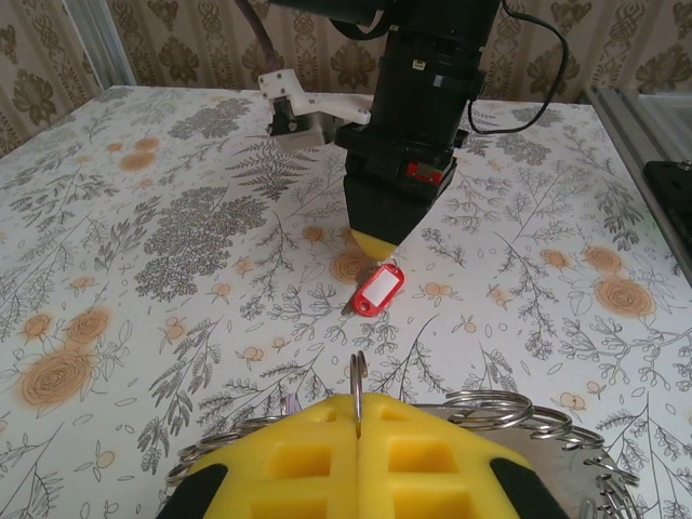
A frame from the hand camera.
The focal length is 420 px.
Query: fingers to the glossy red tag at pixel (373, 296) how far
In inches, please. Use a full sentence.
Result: The Euclidean distance from the gripper fingertips to the glossy red tag at pixel (373, 296) is 8.3 in.
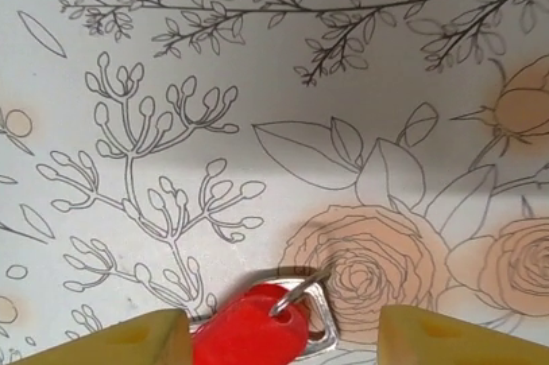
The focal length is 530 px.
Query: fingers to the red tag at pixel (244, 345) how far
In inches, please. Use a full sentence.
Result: The Euclidean distance from the gripper fingertips to the red tag at pixel (244, 345) is 1.6 in.
